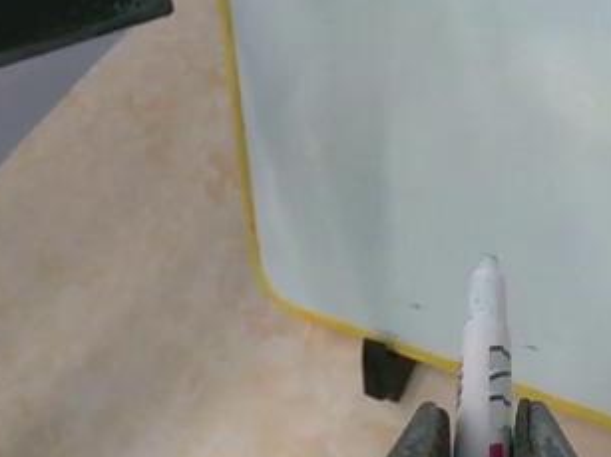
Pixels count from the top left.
- I'd like to know which is nearer the camera: point (407, 148) or point (203, 72).
- Point (407, 148)
- For the log: distance between point (490, 414) and point (474, 132), in centimeters?
- 23.9 centimeters
- Where along the depth axis is point (438, 259), counting from the camera, in centimeters?
- 38.9 centimeters
- Where along the depth axis is point (341, 2), counting from the camera, in centimeters?
- 38.3 centimeters
- Tell me the distance from the viewpoint to point (474, 132). In centimeters, please.
- 35.2 centimeters
- distance from camera to point (126, 187), in centimeters?
- 65.9 centimeters
- How far does point (490, 414) lie from the point of view of this shot, in centimeters?
- 12.7 centimeters
- How far apart are point (126, 187) and point (438, 259) in real space, point to point, in centimeters?
- 32.9 centimeters
